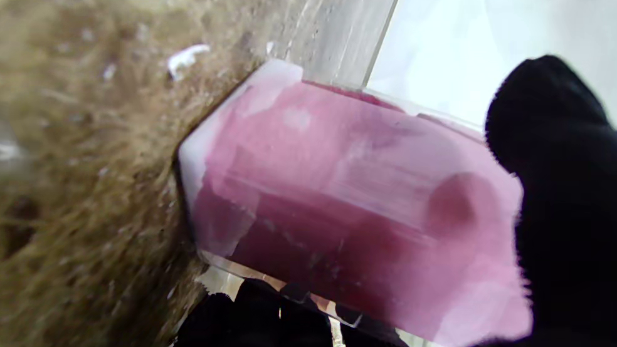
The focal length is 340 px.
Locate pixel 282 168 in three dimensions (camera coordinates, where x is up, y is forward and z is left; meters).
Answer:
(0.001, 0.087, 0.007)

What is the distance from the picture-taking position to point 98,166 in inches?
2.61

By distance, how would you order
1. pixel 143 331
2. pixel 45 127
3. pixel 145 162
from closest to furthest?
pixel 45 127
pixel 145 162
pixel 143 331

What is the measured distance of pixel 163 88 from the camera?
0.077m

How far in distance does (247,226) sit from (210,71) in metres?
0.043

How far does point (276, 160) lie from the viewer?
0.291 ft

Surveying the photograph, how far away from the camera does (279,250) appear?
97 millimetres

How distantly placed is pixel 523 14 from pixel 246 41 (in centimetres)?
58.8

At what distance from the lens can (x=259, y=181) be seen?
8.6 cm

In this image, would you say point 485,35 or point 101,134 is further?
point 485,35

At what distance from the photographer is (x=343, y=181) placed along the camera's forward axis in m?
0.087

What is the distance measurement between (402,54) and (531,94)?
1.746 feet

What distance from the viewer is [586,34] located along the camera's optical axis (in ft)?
1.644

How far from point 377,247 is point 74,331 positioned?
72 millimetres

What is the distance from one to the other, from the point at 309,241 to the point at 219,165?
31mm

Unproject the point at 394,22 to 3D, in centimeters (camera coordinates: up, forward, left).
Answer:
(24.8, 56.4, -14.2)

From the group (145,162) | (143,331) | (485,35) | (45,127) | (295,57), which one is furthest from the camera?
(485,35)

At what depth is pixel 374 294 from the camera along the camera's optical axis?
94 mm

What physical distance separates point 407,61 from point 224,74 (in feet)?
1.702

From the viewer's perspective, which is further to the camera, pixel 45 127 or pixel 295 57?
pixel 295 57

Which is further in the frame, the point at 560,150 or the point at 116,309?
the point at 116,309

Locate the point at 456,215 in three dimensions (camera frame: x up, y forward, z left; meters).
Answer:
(-0.010, 0.084, -0.037)

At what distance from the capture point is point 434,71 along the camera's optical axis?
54.8 cm
